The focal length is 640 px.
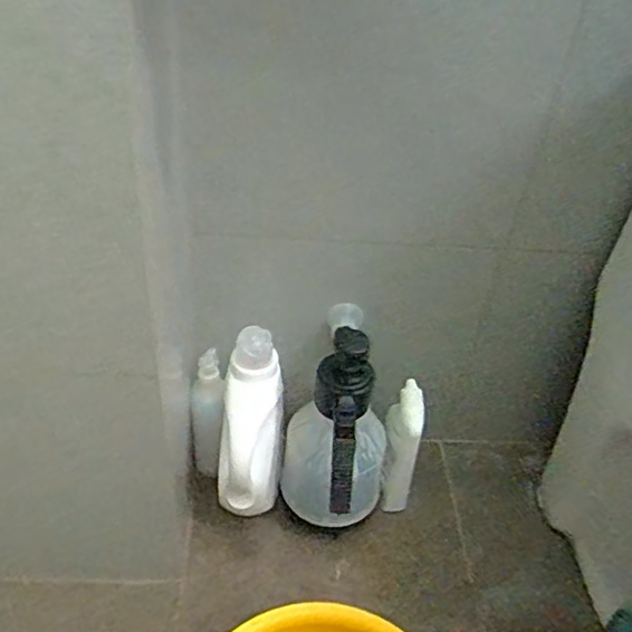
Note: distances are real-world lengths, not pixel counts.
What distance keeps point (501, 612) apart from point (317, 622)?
309 millimetres

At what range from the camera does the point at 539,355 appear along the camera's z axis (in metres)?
0.91

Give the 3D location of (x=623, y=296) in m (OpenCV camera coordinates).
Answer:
(0.372, -0.024, 0.769)

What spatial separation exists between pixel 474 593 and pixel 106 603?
0.50m

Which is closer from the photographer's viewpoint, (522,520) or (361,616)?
(361,616)

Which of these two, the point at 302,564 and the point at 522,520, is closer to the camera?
the point at 302,564

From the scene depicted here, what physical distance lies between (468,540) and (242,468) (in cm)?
36.7

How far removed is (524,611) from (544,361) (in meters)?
0.35

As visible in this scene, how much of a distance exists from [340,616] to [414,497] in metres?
0.28

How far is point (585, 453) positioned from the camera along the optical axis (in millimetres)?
898

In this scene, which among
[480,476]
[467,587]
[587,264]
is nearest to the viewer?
[587,264]

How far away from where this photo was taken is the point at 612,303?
77.8cm

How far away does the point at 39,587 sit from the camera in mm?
815

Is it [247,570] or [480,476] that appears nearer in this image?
[247,570]

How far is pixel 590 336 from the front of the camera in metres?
0.84

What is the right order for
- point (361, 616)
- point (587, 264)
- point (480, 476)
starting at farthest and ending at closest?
point (480, 476) → point (587, 264) → point (361, 616)

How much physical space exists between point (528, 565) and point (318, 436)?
0.38 meters

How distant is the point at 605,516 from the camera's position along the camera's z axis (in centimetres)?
90.5

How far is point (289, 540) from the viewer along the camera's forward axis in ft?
2.92

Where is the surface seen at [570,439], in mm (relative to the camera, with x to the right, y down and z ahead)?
(365, 177, 915)

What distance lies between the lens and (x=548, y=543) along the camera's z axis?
944 millimetres

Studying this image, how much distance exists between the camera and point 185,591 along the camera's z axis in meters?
0.85

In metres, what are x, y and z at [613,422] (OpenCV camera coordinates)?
(0.388, 0.139, 0.830)
